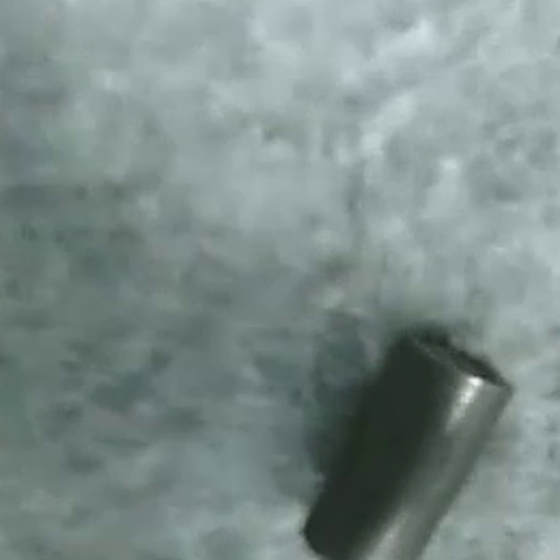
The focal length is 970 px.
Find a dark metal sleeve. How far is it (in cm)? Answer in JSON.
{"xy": [429, 410], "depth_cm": 13.4}
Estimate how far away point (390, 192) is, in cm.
14.5
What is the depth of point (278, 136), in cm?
14.7
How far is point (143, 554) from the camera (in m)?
0.161
